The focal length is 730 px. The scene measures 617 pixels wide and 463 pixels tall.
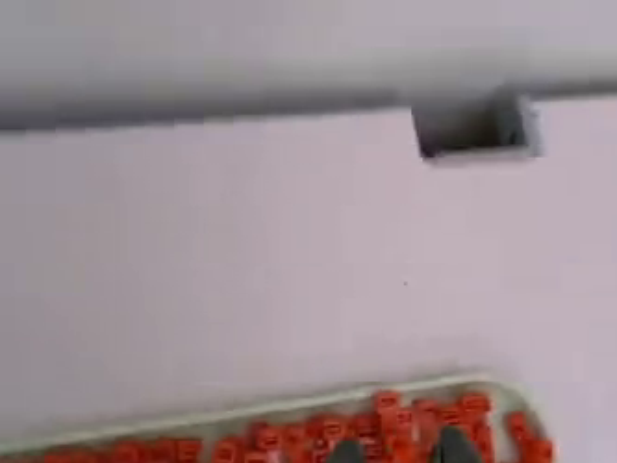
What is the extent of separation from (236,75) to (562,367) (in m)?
0.205

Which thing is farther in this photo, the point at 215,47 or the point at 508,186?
the point at 508,186

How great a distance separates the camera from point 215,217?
0.330 m

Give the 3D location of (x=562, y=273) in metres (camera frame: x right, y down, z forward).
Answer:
(0.125, 0.021, 0.347)

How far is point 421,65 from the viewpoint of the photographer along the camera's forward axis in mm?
353

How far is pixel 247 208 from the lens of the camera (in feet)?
1.095

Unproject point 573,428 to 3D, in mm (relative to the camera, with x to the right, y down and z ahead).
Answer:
(123, 92, 326)

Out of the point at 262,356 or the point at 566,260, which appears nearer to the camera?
the point at 262,356

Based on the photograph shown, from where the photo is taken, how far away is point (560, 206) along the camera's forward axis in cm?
35.7

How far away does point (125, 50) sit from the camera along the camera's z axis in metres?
0.306

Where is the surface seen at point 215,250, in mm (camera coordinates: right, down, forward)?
(-40, 8, 326)

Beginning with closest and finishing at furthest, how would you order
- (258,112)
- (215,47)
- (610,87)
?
1. (215,47)
2. (258,112)
3. (610,87)

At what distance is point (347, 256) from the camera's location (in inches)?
13.15

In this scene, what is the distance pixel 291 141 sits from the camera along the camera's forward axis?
1.135 feet

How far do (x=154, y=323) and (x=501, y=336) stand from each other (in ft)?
0.510

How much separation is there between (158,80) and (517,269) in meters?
0.190

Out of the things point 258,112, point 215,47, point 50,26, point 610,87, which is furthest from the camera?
point 610,87

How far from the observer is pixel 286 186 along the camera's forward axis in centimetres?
33.9

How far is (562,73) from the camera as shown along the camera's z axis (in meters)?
0.380

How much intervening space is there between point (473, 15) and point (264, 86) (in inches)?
4.13

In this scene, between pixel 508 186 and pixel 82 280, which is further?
pixel 508 186

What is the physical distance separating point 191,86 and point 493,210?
0.156 m
